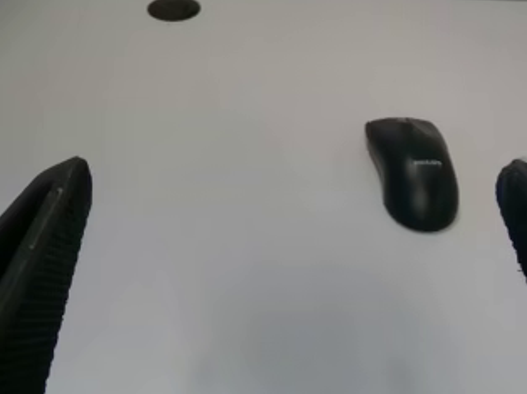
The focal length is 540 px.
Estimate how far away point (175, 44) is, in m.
0.554
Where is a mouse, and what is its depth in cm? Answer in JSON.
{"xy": [405, 141], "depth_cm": 41.2}
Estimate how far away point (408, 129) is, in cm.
42.3
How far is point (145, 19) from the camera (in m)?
0.587
